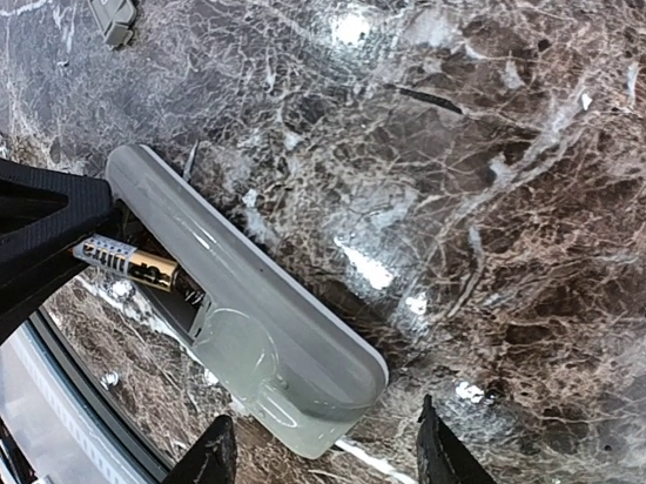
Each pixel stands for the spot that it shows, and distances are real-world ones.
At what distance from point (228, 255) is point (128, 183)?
0.05m

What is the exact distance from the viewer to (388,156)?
0.10 m

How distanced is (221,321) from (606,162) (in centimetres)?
11.4

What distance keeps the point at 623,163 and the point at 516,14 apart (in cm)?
4.4

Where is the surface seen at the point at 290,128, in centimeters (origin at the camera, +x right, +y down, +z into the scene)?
(-1.0, -3.4, 11.7)

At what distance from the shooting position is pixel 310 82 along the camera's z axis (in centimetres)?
11.0

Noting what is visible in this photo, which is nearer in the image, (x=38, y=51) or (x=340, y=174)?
(x=340, y=174)

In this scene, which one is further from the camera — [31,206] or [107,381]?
[107,381]

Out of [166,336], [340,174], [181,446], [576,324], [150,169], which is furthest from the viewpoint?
[181,446]

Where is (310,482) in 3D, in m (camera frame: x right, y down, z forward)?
(-0.005, 0.100, 0.148)

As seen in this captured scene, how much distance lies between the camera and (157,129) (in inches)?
5.74

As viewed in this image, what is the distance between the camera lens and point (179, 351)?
0.17 meters

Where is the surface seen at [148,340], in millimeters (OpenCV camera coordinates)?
(-85, 48, 180)

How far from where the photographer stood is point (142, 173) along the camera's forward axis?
0.13 meters

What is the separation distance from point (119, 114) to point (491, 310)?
0.541 feet

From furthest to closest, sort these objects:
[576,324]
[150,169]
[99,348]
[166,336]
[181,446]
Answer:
[99,348], [181,446], [166,336], [150,169], [576,324]

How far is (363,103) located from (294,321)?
0.06 m

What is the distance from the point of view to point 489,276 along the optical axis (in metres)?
0.10

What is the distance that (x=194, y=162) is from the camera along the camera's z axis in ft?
0.46

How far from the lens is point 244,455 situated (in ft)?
0.54

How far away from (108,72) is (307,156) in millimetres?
116

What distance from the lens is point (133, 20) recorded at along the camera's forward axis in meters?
0.14

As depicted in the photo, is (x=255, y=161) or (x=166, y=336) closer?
(x=255, y=161)
